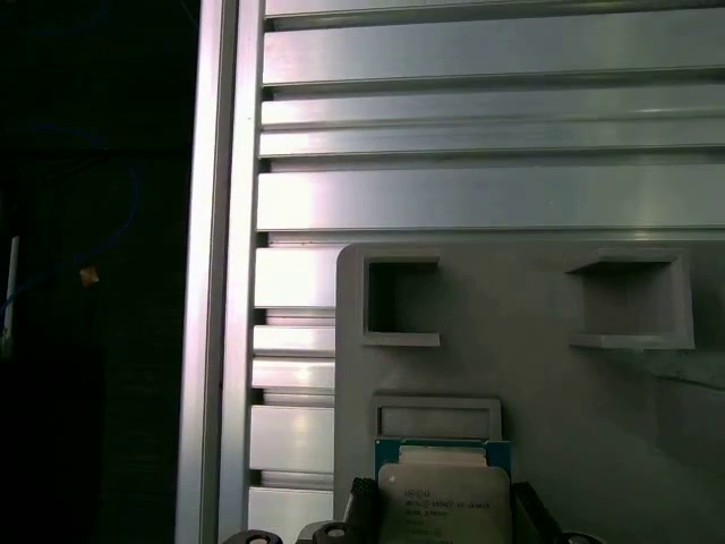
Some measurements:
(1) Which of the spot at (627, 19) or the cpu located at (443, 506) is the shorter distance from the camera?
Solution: The closer one is the cpu located at (443, 506).
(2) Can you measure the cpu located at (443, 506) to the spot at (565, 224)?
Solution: 149 mm
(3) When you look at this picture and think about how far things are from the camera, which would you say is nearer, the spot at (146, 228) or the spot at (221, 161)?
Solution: The spot at (221, 161), I think.
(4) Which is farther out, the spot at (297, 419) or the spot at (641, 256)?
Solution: The spot at (297, 419) is more distant.
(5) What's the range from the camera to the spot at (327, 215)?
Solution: Estimated at 227 mm.
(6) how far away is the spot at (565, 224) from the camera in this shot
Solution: That's 222 mm.
